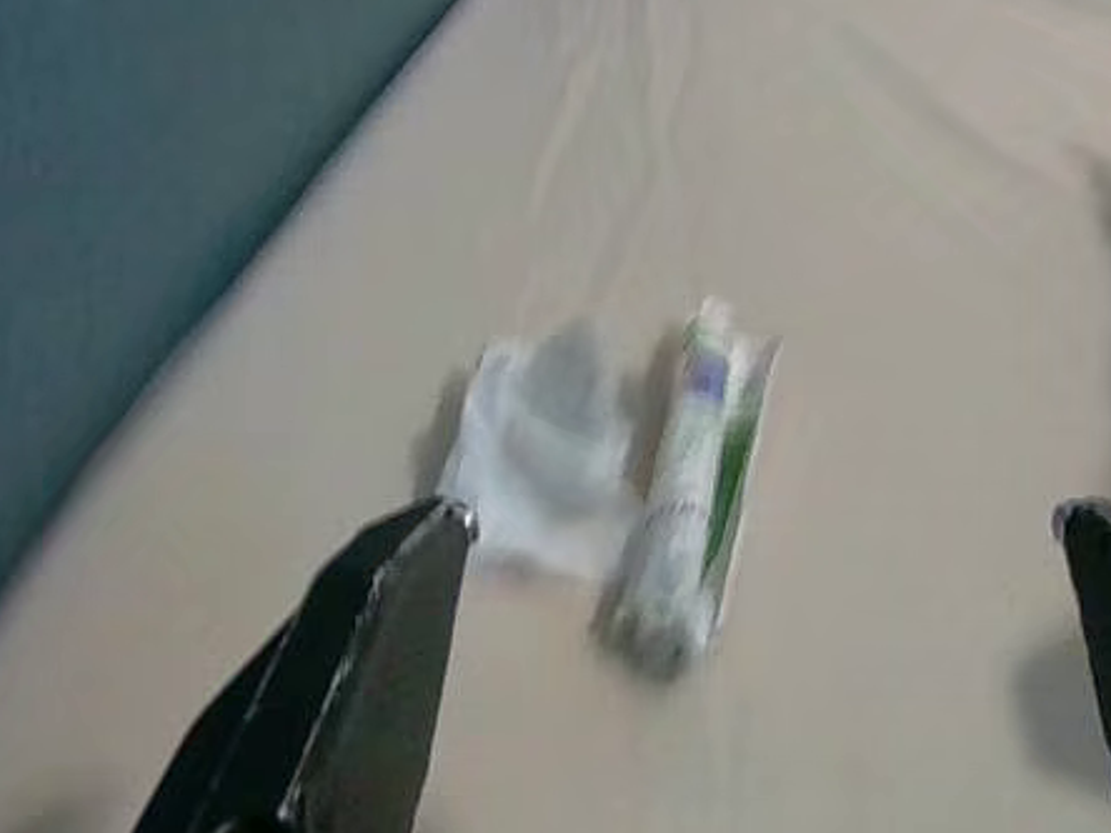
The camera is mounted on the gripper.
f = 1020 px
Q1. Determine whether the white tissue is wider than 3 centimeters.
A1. yes

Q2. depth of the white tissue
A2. 30.8 centimeters

